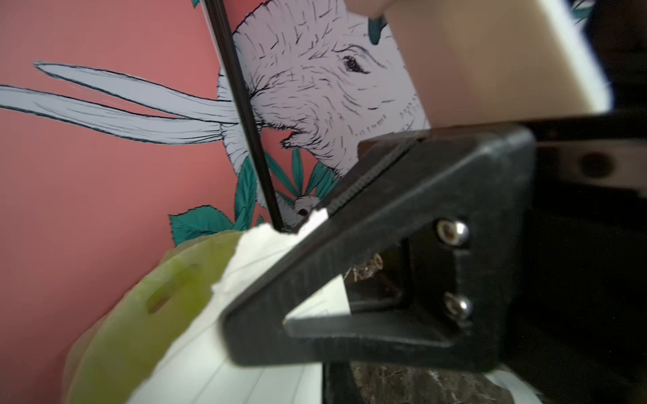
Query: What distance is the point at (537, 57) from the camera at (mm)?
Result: 61 mm
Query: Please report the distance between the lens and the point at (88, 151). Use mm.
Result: 375 mm
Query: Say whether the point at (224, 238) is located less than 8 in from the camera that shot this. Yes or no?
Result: No
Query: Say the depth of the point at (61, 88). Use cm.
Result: 34.2 cm
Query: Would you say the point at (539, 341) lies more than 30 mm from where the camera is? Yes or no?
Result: Yes
